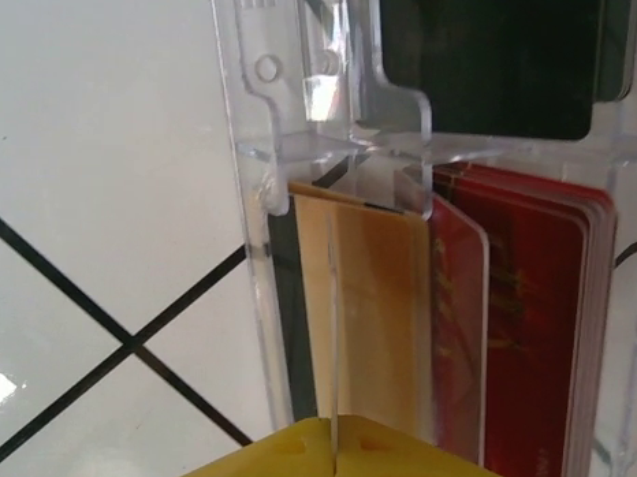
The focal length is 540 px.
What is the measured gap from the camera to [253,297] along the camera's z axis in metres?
0.162

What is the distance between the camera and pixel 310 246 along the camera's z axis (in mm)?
135

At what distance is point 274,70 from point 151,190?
4.5 centimetres

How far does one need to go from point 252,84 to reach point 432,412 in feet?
0.305

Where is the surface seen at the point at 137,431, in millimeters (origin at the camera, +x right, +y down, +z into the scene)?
(-55, 59, 164)

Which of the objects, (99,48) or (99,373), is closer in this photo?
(99,48)

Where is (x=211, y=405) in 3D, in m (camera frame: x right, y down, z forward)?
(-0.034, 0.053, 0.169)

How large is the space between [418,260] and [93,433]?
0.114m

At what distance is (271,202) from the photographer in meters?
0.148

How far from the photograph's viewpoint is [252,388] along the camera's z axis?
6.76 inches

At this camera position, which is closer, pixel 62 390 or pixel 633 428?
pixel 62 390

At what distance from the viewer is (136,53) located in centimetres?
13.3

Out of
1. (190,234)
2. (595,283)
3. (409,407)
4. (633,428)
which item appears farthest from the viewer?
(633,428)

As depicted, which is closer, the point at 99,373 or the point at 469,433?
the point at 469,433

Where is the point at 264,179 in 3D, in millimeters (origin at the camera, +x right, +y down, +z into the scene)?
(-15, -16, 149)

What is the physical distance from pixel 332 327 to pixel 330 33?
0.077 meters

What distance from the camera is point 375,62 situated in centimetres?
11.5

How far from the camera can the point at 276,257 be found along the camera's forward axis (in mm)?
149

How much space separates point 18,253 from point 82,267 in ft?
0.052

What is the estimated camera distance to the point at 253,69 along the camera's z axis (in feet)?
0.462

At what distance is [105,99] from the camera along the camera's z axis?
0.134 meters

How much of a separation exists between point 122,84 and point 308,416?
0.104m

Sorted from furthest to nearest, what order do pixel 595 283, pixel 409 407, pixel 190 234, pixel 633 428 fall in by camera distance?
1. pixel 633 428
2. pixel 190 234
3. pixel 409 407
4. pixel 595 283
